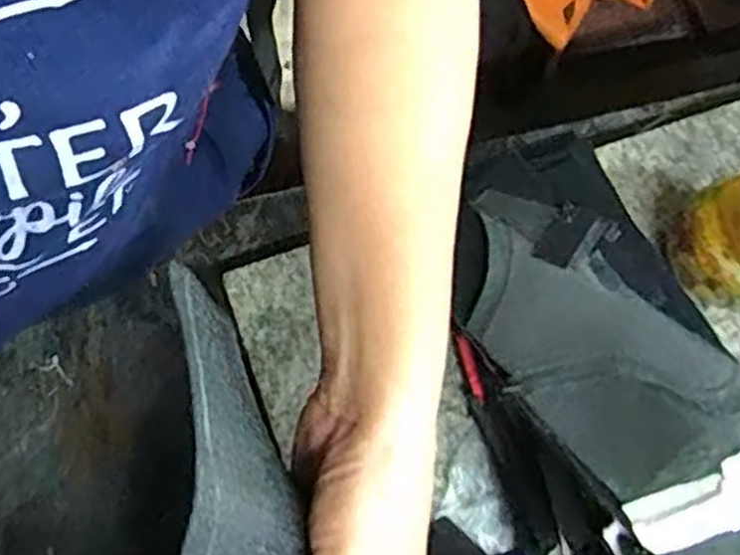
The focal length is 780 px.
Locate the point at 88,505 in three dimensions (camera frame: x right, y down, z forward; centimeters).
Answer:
(-15.6, 12.4, 42.7)

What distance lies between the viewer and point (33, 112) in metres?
0.207

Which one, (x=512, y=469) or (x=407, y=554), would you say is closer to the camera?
(x=407, y=554)

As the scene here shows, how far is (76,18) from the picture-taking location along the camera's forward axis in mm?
192

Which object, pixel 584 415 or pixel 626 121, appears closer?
pixel 584 415

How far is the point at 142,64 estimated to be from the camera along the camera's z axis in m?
0.213

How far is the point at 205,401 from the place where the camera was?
30.7 centimetres

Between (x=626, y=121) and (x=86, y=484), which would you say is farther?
(x=626, y=121)

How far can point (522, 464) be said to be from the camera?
0.406 m

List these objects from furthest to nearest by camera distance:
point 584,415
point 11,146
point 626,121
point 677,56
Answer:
point 677,56 > point 626,121 > point 584,415 > point 11,146

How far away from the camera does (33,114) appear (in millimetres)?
207

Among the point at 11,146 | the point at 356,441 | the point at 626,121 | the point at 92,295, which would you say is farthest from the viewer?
the point at 626,121

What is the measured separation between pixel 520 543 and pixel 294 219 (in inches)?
8.52

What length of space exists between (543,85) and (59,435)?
2.067 feet

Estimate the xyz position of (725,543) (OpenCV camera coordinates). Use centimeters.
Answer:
(13.2, 9.9, 32.8)

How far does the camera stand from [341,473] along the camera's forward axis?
31.5cm

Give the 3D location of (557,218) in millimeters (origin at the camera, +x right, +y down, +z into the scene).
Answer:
(97, -33, 427)

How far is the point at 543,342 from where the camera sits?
38.3cm

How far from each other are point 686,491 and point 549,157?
0.196 m

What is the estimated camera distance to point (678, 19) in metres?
0.836

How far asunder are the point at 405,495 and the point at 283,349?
0.146m

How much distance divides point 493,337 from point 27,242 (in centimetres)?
22.2

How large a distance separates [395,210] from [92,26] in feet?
0.515
